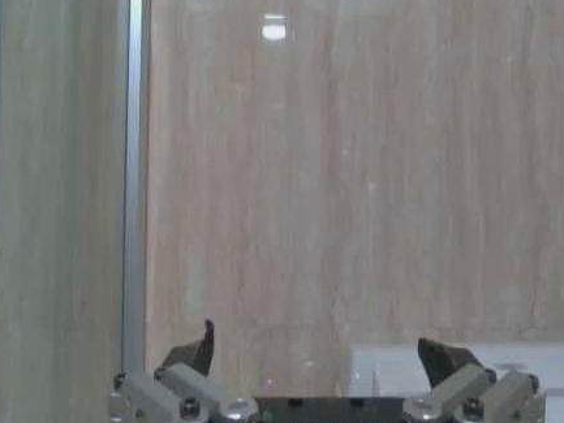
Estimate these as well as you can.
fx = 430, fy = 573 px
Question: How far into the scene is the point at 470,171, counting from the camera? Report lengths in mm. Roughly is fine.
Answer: 821

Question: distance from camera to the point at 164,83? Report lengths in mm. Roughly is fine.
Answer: 834

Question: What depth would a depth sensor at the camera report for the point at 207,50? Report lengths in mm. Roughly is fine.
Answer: 840

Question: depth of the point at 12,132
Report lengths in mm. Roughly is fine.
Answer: 457

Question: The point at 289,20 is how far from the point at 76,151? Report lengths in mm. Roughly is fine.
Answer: 448

